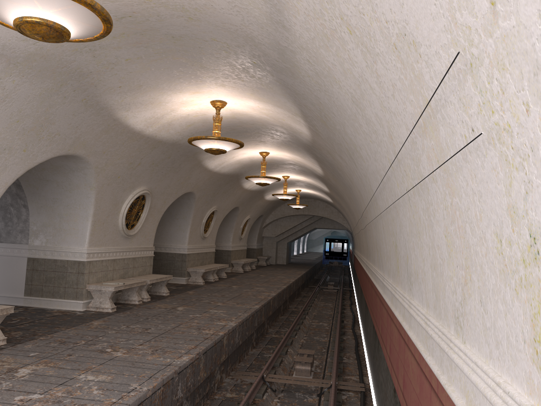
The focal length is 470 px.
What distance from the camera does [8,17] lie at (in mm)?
3472

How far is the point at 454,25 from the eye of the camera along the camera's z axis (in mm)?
1361

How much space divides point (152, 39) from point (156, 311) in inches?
229

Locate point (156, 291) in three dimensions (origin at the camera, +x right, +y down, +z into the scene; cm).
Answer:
(-295, 229, 1215)

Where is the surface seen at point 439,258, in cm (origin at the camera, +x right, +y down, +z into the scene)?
(85, 28, 236)

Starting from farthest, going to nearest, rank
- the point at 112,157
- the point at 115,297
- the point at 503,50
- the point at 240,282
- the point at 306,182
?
the point at 306,182 > the point at 240,282 > the point at 115,297 > the point at 112,157 > the point at 503,50

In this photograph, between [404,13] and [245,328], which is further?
[245,328]

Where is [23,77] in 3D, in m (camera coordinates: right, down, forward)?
(-3.04, -1.54, 5.77)

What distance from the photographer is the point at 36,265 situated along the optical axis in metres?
9.47

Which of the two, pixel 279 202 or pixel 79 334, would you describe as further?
pixel 279 202

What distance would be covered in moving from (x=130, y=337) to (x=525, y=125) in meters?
7.02

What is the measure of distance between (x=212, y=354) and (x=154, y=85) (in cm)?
426

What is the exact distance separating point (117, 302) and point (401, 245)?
27.0 ft

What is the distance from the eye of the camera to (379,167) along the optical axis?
4.19m

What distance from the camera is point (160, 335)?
737 centimetres

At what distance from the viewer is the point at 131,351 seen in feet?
20.8

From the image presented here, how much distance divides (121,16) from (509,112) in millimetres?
5000

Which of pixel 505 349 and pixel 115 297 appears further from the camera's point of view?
pixel 115 297

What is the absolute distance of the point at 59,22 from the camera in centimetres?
349

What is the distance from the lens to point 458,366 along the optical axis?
192 centimetres

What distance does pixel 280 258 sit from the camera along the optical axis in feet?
97.7

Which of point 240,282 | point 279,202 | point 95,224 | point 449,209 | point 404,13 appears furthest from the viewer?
point 279,202

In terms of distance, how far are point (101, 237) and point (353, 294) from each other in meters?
16.7
